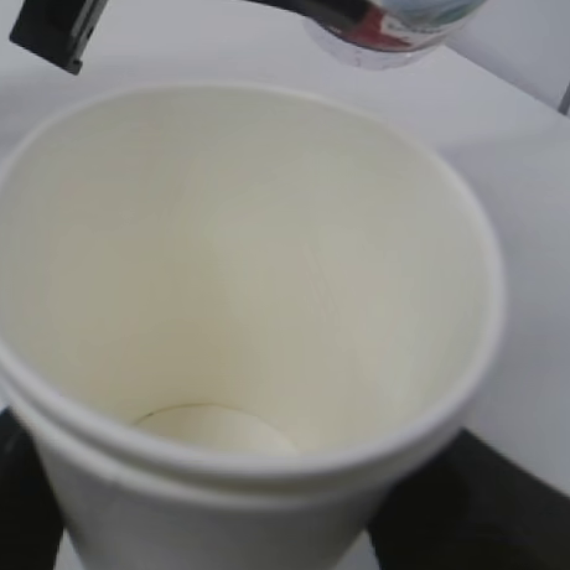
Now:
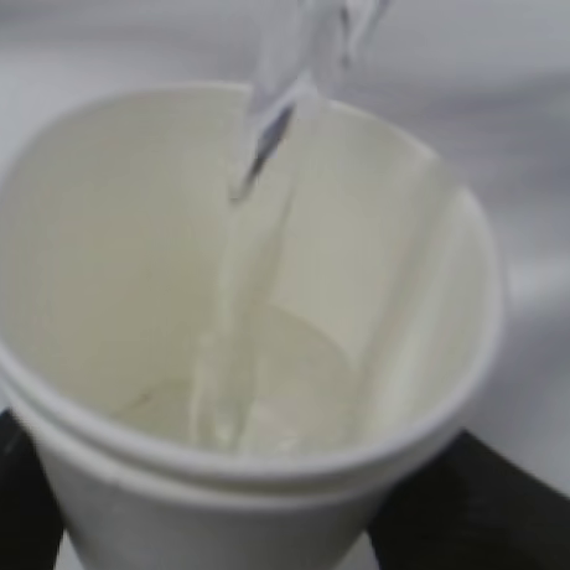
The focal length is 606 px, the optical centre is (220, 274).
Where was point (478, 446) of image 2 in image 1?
on the gripper
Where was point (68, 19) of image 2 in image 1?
out of view
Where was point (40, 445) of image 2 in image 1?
on the gripper
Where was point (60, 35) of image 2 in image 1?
out of view
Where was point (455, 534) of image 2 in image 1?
on the gripper
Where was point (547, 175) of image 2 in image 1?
hidden
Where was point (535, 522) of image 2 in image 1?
on the gripper
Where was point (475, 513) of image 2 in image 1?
on the gripper
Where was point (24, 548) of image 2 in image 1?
on the gripper
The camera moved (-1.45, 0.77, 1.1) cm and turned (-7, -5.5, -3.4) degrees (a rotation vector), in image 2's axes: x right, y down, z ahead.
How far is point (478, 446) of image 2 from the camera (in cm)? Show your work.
Match in image 1: it moves with the camera, so can't triangulate
Estimated depth ≈ 8.8 cm
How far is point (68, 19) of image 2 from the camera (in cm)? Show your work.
Match in image 1: out of view, so can't triangulate
Estimated depth ≈ 38.4 cm
